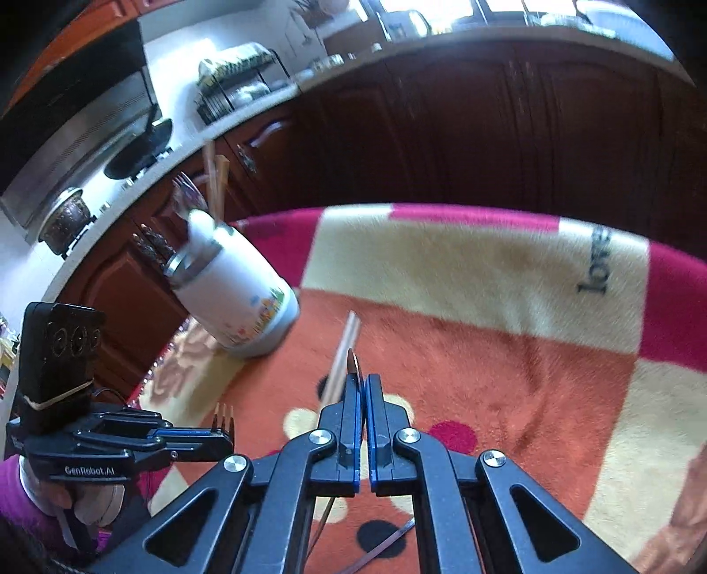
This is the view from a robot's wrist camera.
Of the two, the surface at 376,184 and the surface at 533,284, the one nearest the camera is the surface at 533,284.
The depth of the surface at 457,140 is 70.1 centimeters.
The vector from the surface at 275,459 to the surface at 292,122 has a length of 113.5 centimeters.
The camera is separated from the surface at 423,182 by 92.4 centimeters.
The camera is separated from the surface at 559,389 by 14.2 centimeters.
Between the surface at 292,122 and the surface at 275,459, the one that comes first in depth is the surface at 275,459.
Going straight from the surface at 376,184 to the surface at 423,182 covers 21.8 centimeters.
